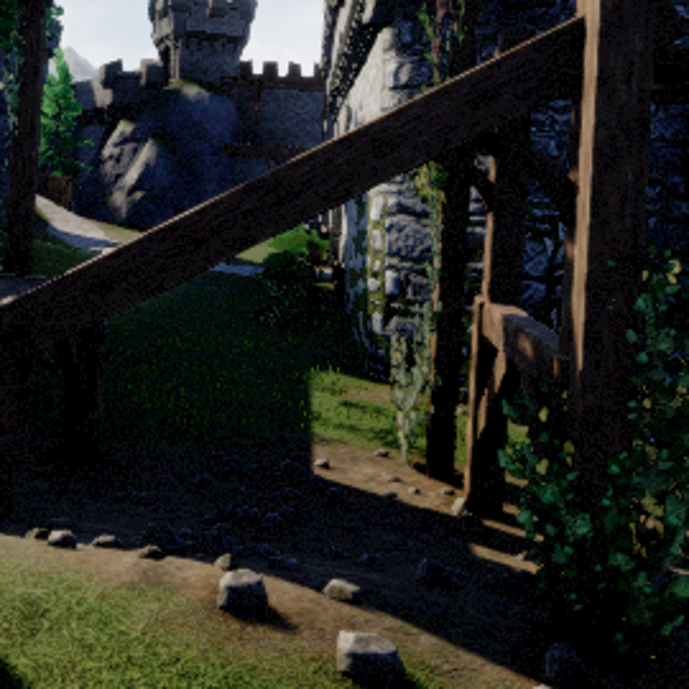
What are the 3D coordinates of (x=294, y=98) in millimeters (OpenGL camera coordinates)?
(-3766, 19126, -61373)

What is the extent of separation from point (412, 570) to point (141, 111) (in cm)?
5328

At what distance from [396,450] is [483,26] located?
7.65m

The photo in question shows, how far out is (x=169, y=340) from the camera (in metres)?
17.7

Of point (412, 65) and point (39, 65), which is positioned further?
point (412, 65)

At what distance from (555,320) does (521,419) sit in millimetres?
9351

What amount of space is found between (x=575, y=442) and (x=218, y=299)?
20003 millimetres

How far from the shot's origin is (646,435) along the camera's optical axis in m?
6.04

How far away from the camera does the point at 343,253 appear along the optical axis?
29047mm

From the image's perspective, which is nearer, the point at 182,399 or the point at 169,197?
the point at 182,399

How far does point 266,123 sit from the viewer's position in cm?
6166

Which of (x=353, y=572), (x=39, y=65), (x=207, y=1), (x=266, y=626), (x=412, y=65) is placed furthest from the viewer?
(x=207, y=1)

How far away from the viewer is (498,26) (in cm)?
1456

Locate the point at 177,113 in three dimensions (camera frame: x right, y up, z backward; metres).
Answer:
(-11.72, 16.31, -54.98)

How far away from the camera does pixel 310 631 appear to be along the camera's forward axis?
523cm

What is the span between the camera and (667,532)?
6.15 meters

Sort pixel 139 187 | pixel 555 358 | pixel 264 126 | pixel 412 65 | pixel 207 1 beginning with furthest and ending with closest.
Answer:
pixel 264 126 → pixel 207 1 → pixel 139 187 → pixel 412 65 → pixel 555 358

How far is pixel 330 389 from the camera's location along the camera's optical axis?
1617 cm

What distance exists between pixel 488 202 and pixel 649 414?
449cm

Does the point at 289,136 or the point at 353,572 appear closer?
the point at 353,572

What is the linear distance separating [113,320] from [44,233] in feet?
84.4

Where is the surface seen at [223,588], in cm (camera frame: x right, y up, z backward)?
(-76, -137, -517)

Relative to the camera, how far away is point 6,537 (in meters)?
5.84
